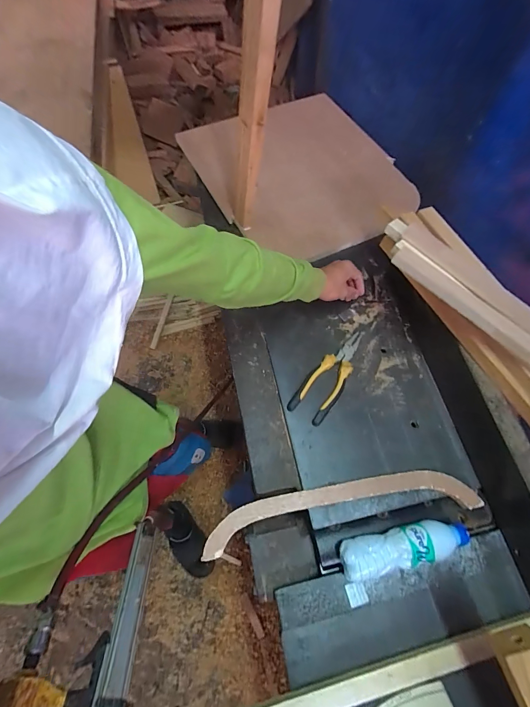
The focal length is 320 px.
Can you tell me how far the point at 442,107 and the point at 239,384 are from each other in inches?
45.17

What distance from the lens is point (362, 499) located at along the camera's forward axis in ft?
1.734

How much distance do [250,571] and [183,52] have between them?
2972 mm

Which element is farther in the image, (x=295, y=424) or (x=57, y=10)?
(x=57, y=10)

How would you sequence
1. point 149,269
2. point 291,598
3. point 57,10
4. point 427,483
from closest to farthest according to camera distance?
point 149,269 → point 291,598 → point 427,483 → point 57,10

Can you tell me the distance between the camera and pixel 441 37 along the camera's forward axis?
3.332 feet

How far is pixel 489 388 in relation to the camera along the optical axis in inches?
20.15

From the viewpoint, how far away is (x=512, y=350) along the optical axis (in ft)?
1.526

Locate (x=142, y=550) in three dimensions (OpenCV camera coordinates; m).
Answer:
(-0.183, 0.293, 0.482)

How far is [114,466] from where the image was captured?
1.596 ft

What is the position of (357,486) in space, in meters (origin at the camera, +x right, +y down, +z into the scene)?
(0.150, 0.214, 0.523)

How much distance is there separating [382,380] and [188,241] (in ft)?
1.481

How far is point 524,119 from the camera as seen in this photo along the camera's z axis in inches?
31.36

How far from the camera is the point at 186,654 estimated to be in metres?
1.096

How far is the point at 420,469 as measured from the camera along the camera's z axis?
538 mm

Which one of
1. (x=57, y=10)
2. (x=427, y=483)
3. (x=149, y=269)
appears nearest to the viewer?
(x=149, y=269)

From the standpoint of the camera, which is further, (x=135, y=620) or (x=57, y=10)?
(x=57, y=10)

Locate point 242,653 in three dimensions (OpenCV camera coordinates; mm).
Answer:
(-76, 998, 1079)

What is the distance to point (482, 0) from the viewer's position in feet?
2.832

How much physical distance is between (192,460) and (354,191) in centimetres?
76.3

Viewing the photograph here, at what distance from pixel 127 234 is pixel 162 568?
4.230 ft

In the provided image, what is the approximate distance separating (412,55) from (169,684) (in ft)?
7.478
